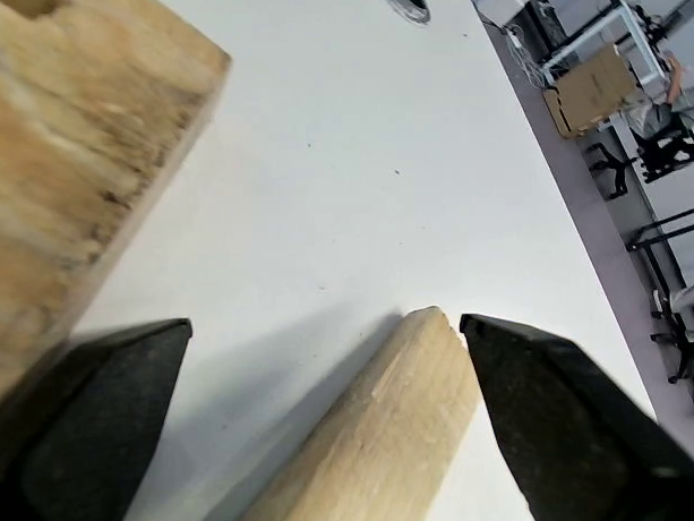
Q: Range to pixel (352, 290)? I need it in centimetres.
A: 13.9 centimetres from the camera.
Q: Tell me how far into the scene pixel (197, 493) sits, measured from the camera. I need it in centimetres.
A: 8.3 centimetres.
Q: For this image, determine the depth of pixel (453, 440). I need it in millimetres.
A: 114 millimetres or so.
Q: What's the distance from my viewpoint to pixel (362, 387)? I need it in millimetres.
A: Approximately 106 millimetres.
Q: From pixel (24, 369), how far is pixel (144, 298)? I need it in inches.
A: About 1.4 inches apart.
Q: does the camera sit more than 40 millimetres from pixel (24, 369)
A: yep
